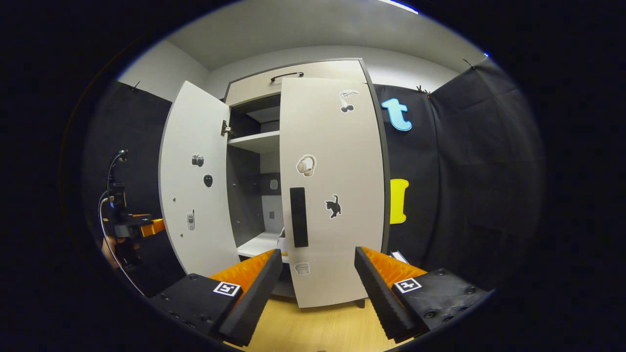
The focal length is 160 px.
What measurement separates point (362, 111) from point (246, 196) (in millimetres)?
545

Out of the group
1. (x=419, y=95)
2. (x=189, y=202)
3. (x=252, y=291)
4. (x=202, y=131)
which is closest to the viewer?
(x=252, y=291)

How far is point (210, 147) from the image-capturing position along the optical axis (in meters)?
0.386

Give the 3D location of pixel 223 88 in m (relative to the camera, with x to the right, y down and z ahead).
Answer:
(-0.824, -0.942, 1.021)

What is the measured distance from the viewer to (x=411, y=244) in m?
0.886

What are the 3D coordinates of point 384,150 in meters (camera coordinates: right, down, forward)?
(0.185, -0.089, 0.379)

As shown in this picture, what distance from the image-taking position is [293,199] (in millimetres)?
354

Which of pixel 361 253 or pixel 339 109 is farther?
pixel 339 109

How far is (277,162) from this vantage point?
2.399 feet

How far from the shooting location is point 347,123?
369 mm

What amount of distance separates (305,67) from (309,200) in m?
0.498

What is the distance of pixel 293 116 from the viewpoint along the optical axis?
35.6 cm

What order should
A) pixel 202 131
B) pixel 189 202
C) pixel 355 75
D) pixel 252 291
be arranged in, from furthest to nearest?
pixel 355 75 → pixel 202 131 → pixel 189 202 → pixel 252 291

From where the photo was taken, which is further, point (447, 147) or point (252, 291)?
point (447, 147)

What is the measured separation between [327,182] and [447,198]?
97.6 cm

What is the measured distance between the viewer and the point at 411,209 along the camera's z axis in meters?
0.887

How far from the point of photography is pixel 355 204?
1.209ft

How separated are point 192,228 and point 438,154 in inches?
54.36

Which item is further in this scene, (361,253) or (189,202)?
(189,202)

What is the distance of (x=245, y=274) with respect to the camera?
88 mm

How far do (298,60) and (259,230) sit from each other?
153.5 centimetres

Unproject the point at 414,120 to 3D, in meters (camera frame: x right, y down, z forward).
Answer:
(0.718, -0.486, 0.879)

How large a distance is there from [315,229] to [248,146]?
0.432 m
